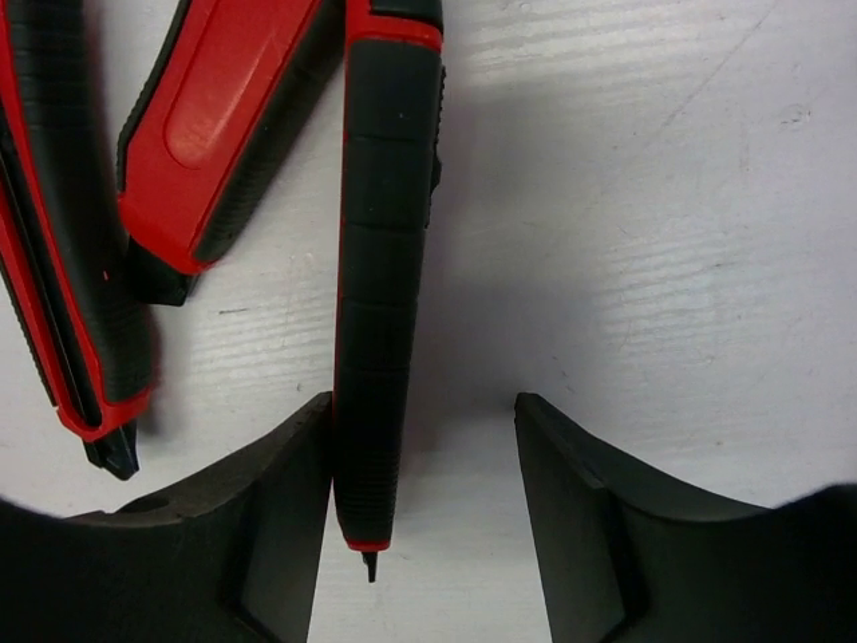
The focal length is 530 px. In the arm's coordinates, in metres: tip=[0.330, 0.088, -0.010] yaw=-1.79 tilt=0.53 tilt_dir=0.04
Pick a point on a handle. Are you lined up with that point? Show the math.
Handle: at (394, 77)
Where the gripper would land: (430, 399)
Error right in the image ≈ -0.001 m
Error up in the image ≈ 0.082 m
Image right, in the arm's axes = (cos(yaw), sin(yaw)) = (cos(-1.79), sin(-1.79)) = (-0.217, -0.976)
Image up, in the arm's axes = (-sin(yaw), cos(yaw)) = (0.976, -0.217)
Move = error right × image right + error up × image up = -0.001 × (-0.217, -0.976) + 0.082 × (0.976, -0.217) = (0.080, -0.017) m
Goal = tip + move = (0.330, 0.088) + (0.080, -0.017) = (0.410, 0.071) m
Length of the move = √(0.080² + (-0.017)²) = 0.082 m
Lined up (within 0.02 m)? 0.082 ≥ 0.02, so no
